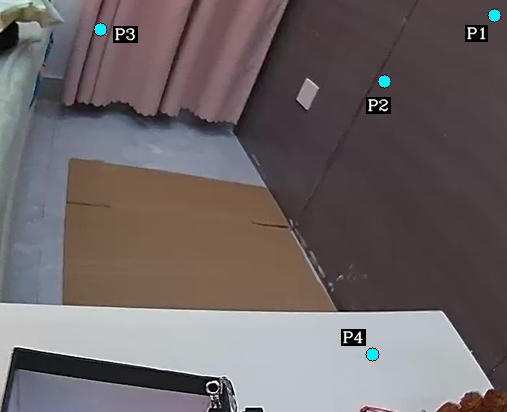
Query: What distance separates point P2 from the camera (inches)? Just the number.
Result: 43.8
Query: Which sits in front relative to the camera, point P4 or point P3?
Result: point P4
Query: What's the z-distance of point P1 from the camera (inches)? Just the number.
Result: 32.2
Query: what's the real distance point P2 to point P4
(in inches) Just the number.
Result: 36.3
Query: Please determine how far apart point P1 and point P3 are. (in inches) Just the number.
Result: 46.8
